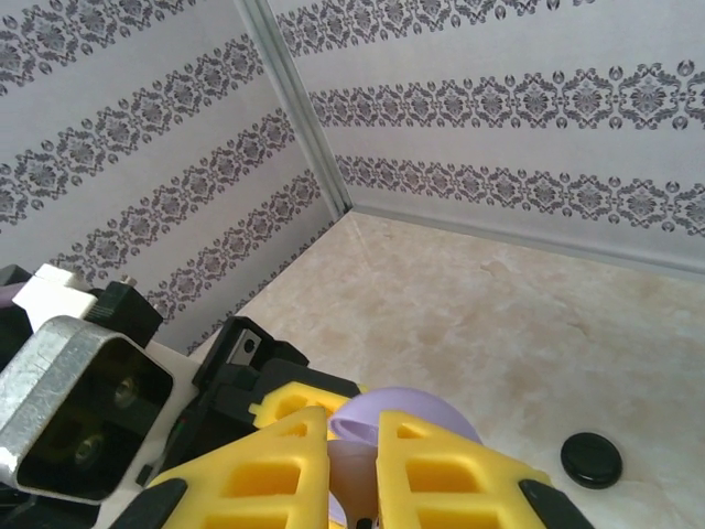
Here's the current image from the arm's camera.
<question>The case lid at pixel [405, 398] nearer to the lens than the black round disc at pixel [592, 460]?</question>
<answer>Yes.</answer>
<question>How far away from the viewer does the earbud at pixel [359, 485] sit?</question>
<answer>Around 0.091 m.</answer>
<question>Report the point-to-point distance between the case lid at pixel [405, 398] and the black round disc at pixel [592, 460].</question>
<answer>Around 0.346 m.</answer>
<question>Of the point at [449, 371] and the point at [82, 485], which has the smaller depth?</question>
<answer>The point at [82, 485].</answer>
